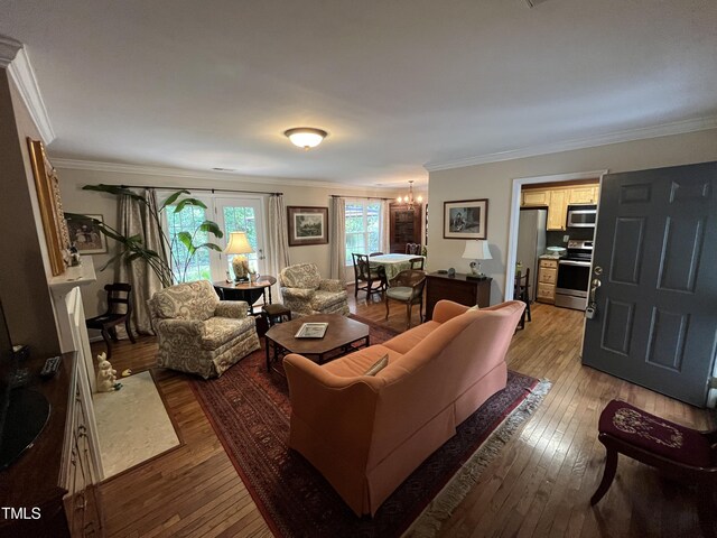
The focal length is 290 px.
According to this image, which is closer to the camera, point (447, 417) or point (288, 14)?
point (288, 14)

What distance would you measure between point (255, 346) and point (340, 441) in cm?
231

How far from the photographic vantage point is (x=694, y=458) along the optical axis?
4.77ft

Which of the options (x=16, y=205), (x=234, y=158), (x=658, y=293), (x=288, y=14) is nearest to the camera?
(x=288, y=14)

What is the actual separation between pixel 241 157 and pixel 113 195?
1.95 metres

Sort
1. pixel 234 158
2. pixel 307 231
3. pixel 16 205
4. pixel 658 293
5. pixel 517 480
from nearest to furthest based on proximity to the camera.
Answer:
pixel 16 205 < pixel 517 480 < pixel 658 293 < pixel 234 158 < pixel 307 231

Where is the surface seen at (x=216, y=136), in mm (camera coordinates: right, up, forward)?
(-1375, 1288, 2855)

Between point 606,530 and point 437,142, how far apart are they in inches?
129

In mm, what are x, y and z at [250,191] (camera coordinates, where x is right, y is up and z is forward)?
(-1972, 1421, 5371)

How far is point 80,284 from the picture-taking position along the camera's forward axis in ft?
5.54

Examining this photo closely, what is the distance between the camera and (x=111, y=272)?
4.17 meters

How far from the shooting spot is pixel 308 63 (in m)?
1.59

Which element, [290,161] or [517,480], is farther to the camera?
[290,161]

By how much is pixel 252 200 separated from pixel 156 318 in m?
2.93

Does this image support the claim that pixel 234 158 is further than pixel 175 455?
Yes

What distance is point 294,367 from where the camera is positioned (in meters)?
1.82

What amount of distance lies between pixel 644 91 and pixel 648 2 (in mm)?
1100

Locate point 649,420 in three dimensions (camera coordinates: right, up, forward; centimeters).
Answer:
(169, -88, 171)

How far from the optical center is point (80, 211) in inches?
153

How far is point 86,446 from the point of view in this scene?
4.77 feet

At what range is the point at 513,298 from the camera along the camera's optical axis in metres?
4.21

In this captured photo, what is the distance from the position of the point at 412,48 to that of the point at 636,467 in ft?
9.48

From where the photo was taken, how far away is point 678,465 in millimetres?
1425
